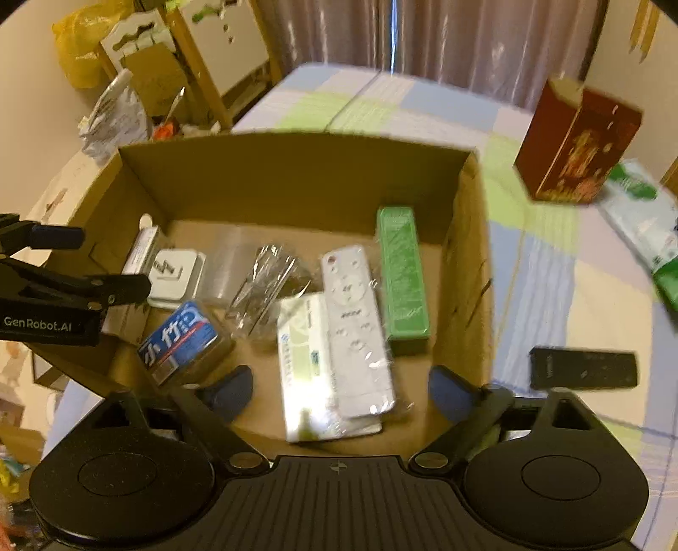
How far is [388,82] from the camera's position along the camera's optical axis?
1.468 ft

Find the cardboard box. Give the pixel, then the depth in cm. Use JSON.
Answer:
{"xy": [296, 169], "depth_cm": 24.5}

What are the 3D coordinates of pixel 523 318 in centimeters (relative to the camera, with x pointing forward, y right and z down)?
(26.6, 17.7, 2.4)

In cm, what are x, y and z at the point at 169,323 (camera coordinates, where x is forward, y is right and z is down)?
(25.6, -15.3, 2.6)

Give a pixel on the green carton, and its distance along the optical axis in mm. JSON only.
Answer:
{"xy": [402, 275], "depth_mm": 233}

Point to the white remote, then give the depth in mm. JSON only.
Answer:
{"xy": [356, 326], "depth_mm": 234}

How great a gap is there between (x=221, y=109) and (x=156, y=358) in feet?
3.085

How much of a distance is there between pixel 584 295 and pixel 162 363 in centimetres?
42.6

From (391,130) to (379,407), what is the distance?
0.356m

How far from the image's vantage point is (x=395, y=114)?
404mm

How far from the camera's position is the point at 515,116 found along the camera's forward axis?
0.399 metres

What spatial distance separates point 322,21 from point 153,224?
1333 mm

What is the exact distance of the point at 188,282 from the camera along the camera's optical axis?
0.276 m

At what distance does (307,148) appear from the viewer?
22.3 centimetres

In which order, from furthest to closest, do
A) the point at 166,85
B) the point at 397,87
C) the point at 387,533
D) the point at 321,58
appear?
the point at 321,58
the point at 166,85
the point at 397,87
the point at 387,533

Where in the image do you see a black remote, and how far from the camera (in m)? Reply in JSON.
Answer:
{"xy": [582, 368], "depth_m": 0.224}

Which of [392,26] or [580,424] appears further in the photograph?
[392,26]

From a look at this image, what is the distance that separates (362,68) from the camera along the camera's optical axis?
3.977ft

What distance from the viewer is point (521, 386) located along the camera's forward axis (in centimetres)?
24.0

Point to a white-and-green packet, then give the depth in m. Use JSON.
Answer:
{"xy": [303, 364], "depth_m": 0.241}

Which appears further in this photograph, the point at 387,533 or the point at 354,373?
the point at 354,373

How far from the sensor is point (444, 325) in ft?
0.758
